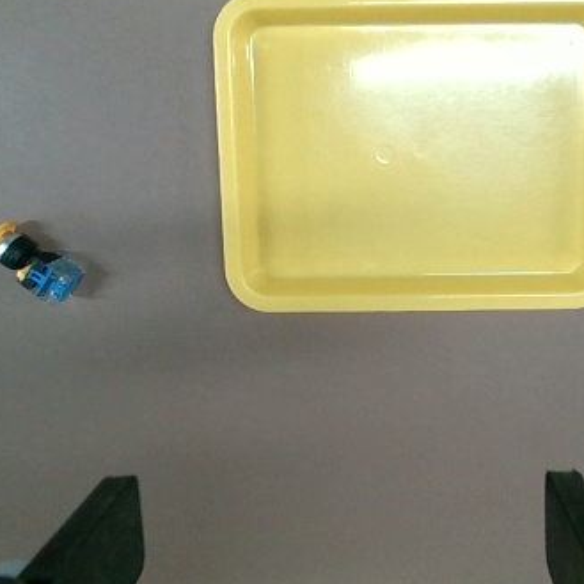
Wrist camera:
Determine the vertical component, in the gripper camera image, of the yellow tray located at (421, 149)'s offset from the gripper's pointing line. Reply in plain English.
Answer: That's 8.3 cm up, gripper frame.
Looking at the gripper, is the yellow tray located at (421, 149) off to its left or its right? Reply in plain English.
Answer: Should be right.
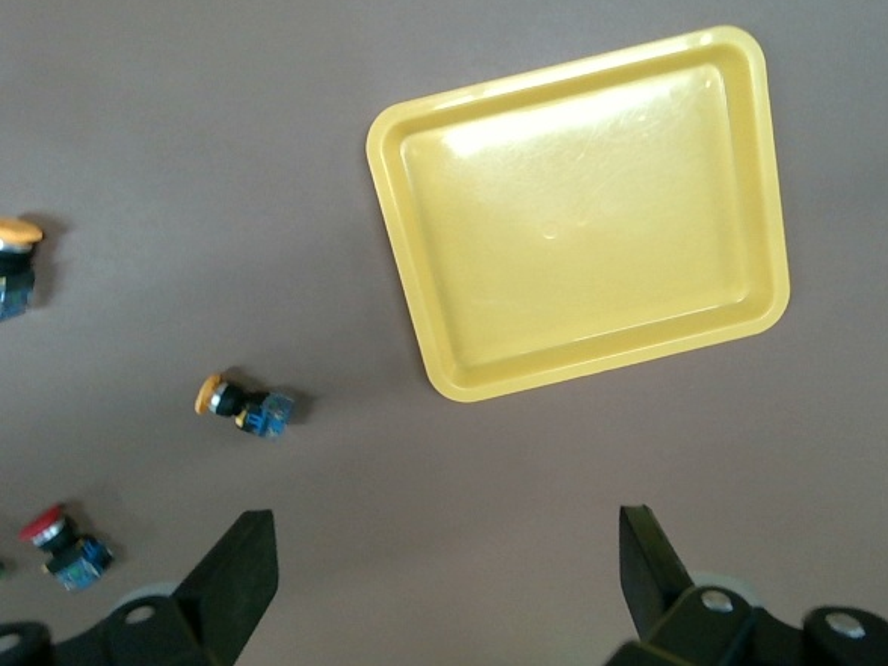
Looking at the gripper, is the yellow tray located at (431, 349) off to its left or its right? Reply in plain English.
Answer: Should be left.
